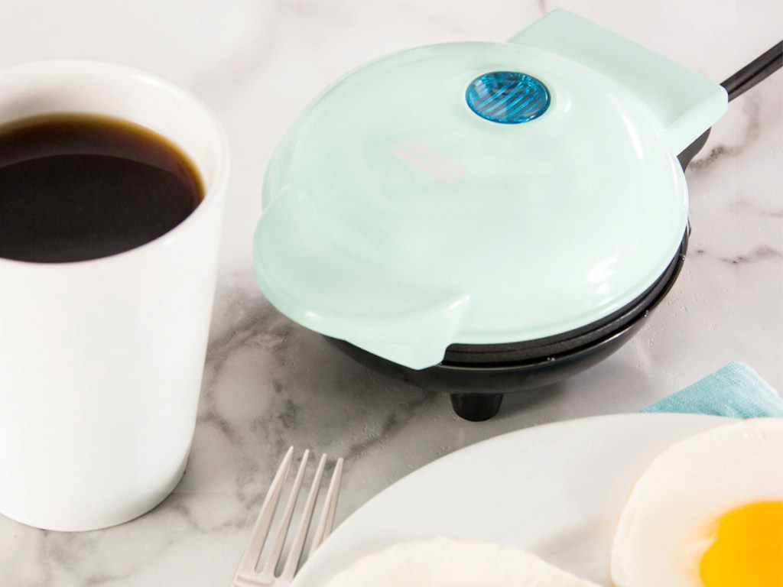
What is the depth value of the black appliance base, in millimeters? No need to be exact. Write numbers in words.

four hundred forty-two millimetres

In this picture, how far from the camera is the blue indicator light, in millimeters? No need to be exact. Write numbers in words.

four hundred seventy-three millimetres

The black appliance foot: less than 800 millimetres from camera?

yep

